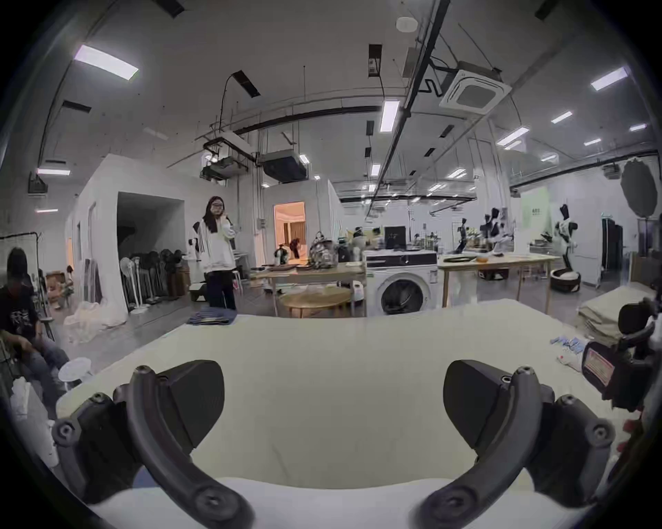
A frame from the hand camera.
**distance camera the surface at (x=443, y=354)
Measure in feet. Round it. Leave out the unit.**
2

**I need to know if the surface at (x=432, y=294) is closer than 2 feet to the camera.**
no

**Depth difference? the surface at (x=391, y=235) vs. the surface at (x=190, y=275). Measure in feet. Round it. Leave out the unit.**
13

**Next, the distance between the surface at (x=190, y=275) and the surface at (x=432, y=294). Measure in feet. Round it. Leave out the unit.**
17

**So how far is the surface at (x=426, y=402) from the surface at (x=384, y=137), in feet? Round it. Leave out the unit.**
29

**Does the surface at (x=426, y=402) appear deeper in the image than the surface at (x=384, y=137)?**
no

**What's the camera's distance to the surface at (x=157, y=265), in feet? Round it. Leave out the unit.**
11

